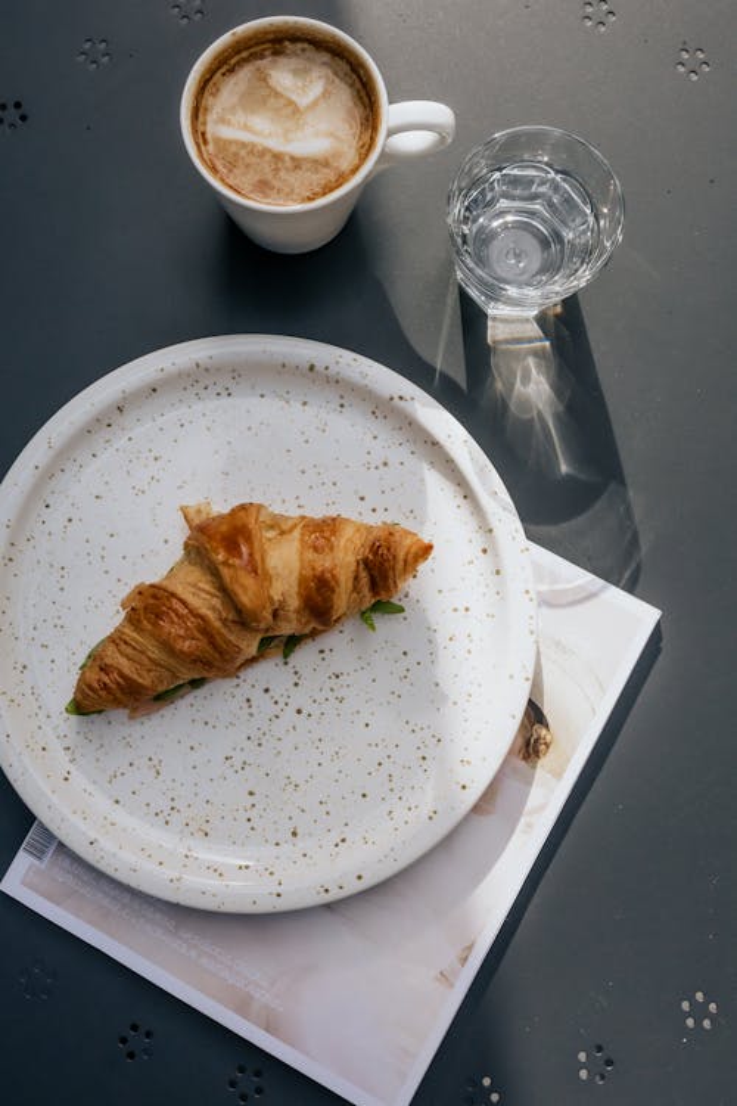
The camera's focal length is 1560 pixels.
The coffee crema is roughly 7 centimeters across.
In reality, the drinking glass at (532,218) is 7 centimeters wide.
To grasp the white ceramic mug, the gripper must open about 10 centimeters.
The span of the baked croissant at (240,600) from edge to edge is 6 centimeters.
